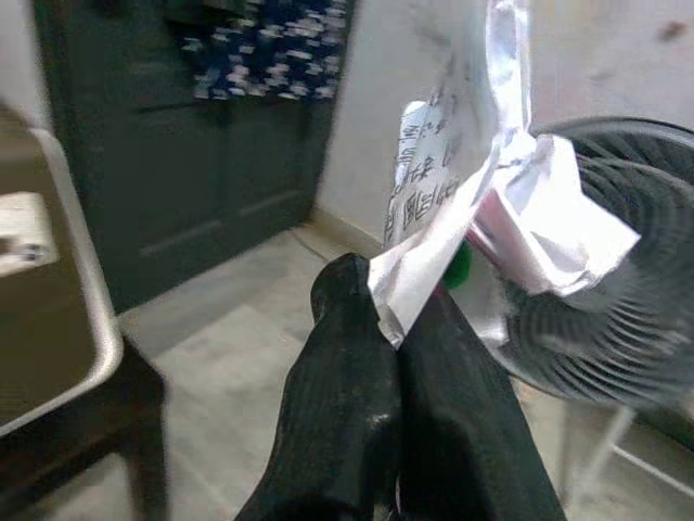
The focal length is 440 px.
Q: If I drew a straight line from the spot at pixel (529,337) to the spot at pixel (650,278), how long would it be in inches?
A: about 4.5 inches
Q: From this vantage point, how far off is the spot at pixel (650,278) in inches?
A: about 13.9 inches
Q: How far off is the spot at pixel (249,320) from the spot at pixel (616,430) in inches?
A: about 32.6 inches
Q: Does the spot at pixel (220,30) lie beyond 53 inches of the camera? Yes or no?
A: no
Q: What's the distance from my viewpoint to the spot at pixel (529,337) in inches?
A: about 16.5 inches
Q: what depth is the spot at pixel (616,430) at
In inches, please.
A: about 32.4 inches
